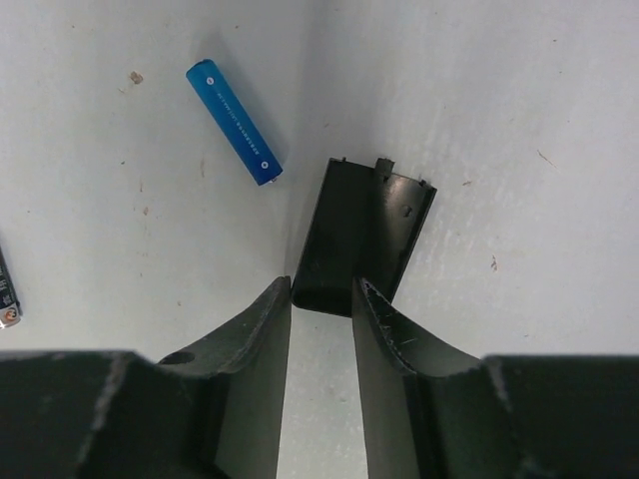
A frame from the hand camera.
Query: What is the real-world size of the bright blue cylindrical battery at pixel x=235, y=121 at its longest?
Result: Probably 43 mm.
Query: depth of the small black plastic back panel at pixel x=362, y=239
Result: Depth: 141 mm.
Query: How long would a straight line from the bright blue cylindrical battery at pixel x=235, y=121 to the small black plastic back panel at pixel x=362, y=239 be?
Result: About 60 mm.
